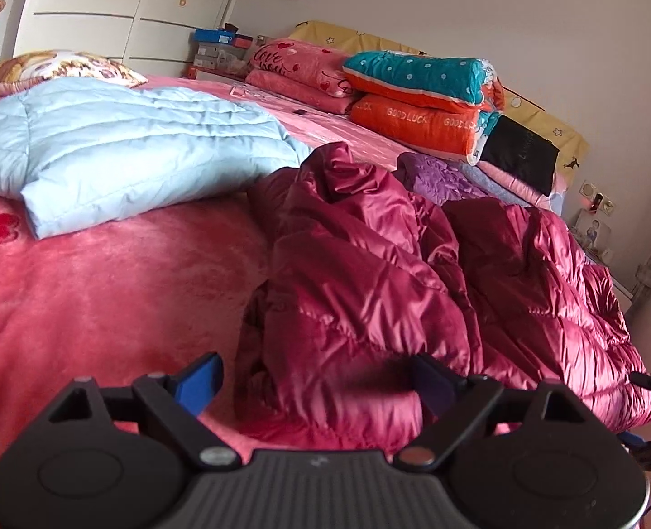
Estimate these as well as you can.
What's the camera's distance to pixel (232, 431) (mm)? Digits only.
133
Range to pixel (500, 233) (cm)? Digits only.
24.4
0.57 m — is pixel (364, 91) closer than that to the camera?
No
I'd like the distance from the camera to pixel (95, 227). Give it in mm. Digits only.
206
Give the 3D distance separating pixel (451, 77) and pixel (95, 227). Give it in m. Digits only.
1.255
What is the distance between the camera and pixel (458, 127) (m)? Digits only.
1.163
